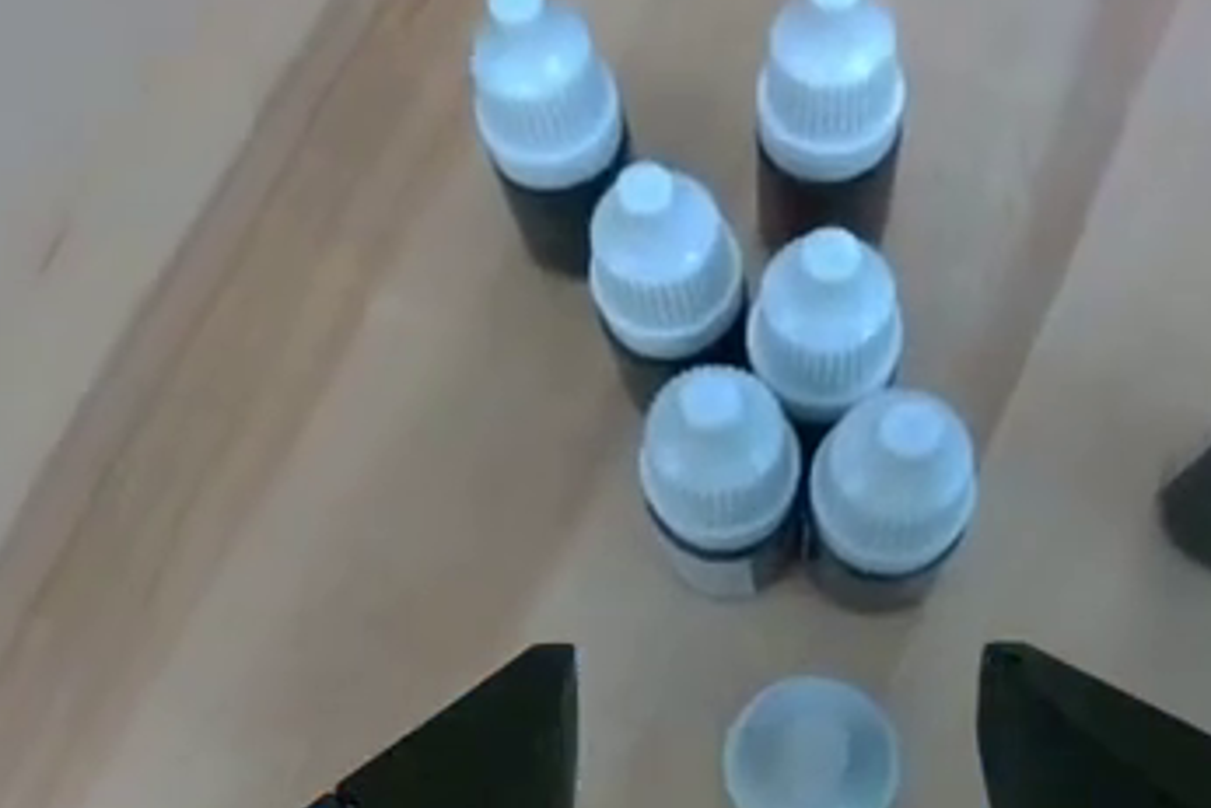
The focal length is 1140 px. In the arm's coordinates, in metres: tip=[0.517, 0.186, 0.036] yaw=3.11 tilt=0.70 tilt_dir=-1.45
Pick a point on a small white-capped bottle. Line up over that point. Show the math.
Small white-capped bottle: at (890, 477)
Spot straight below the gripper: (805, 717)
Gap right in the image ≈ 0.009 m
Gap up in the image ≈ 0.023 m
Image right, in the arm's axes = (cos(yaw), sin(yaw)) = (cos(3.11), sin(3.11)) = (-1.000, 0.032)
Image up, in the arm's axes = (-sin(yaw), cos(yaw)) = (-0.032, -1.000)
Move = gap right × image right + gap up × image up = 0.009 × (-1.000, 0.032) + 0.023 × (-0.032, -1.000) = (-0.010, -0.023) m
Target = tip + move = (0.517, 0.186) + (-0.010, -0.023) = (0.507, 0.163) m
Distance to move = √((-0.010)² + (-0.023)²) = 0.025 m
Lined up before the move (within 0.02 m)? 0.025 ≥ 0.02, so no
